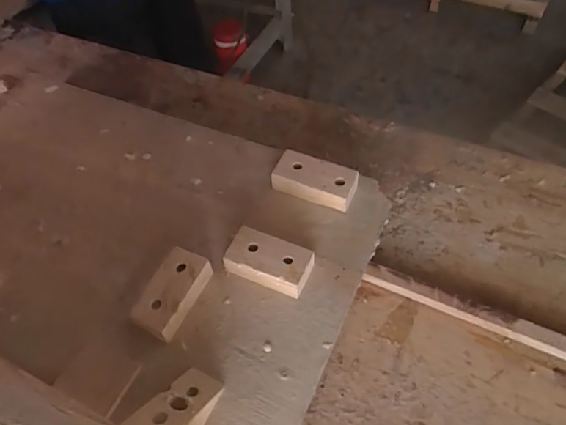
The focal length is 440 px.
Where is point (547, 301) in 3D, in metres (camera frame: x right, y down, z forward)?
(0.255, 0.086, 0.427)

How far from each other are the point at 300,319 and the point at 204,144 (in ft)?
0.79

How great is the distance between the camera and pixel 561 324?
1.352ft

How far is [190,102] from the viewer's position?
620 millimetres

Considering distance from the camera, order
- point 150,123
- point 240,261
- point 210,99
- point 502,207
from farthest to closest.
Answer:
point 210,99, point 150,123, point 502,207, point 240,261

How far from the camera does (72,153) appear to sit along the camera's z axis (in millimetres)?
525

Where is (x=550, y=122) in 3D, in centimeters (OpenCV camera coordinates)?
(101.3, -34.1, 167.7)

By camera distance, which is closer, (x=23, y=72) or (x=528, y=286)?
(x=528, y=286)

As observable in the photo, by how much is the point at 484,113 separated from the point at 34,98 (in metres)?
1.73

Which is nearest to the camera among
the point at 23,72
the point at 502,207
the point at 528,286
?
the point at 528,286

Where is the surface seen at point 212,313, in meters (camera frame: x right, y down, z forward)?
(-0.063, 0.090, 0.396)

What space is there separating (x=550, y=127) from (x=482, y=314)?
1.58m

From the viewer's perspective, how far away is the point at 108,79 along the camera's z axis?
26.12 inches

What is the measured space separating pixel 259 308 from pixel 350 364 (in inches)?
3.83

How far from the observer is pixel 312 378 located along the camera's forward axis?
359 millimetres

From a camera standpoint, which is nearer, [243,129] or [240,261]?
[240,261]

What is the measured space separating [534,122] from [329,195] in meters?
1.60

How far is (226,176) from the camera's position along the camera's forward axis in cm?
49.1

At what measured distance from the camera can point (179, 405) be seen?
0.33m

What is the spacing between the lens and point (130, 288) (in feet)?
1.34

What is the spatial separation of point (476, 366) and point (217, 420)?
0.761 feet

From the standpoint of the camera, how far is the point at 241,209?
0.47 metres
